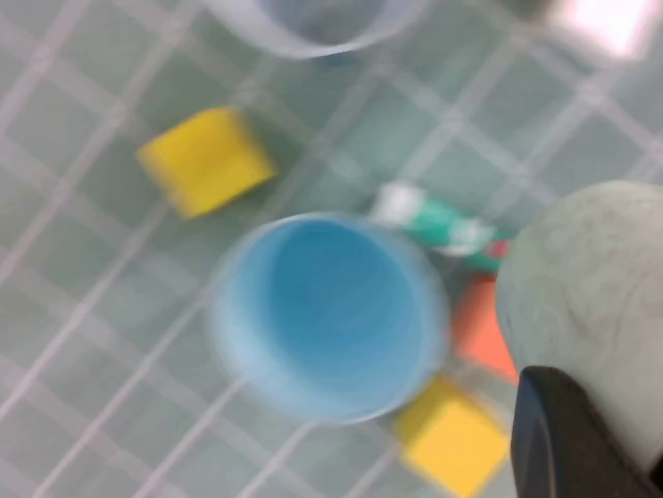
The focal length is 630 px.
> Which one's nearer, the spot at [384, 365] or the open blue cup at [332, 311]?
the spot at [384, 365]
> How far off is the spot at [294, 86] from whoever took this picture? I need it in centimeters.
29.1 cm
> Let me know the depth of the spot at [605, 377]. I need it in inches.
3.9 in
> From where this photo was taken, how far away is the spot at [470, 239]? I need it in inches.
11.0 in
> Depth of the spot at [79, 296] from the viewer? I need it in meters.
0.309 m
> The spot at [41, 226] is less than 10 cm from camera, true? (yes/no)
no
